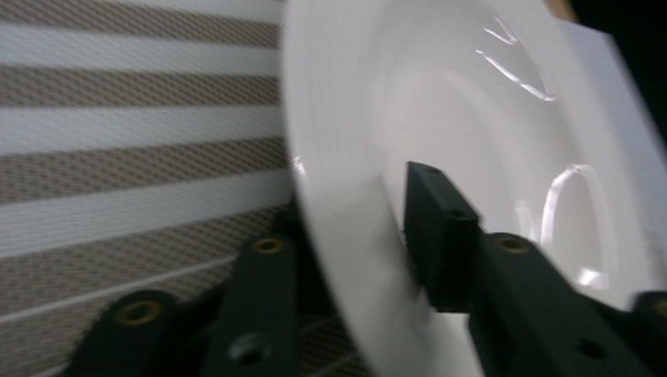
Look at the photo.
How far is pixel [246, 164] located from pixel [545, 231]?
Options: 82 mm | 151 mm
Answer: 151 mm
How far is pixel [392, 91] located from pixel [58, 112]?
Options: 106 mm | 62 mm | 179 mm | 37 mm
Answer: 106 mm
How far is pixel [21, 302] located from pixel [351, 314]?
Options: 68 mm | 149 mm | 101 mm | 46 mm
Answer: 68 mm
Depth of pixel [579, 131] from the viewer?
Options: 111 mm | 67 mm | 183 mm
Answer: 183 mm
Estimate the distance from the camera to pixel [21, 302].
Options: 21 mm | 38 mm | 70 mm | 129 mm
Answer: 70 mm
Now determine: pixel [545, 231] or pixel [246, 164], which is farther from the camera?
Options: pixel [545, 231] | pixel [246, 164]
Answer: pixel [545, 231]
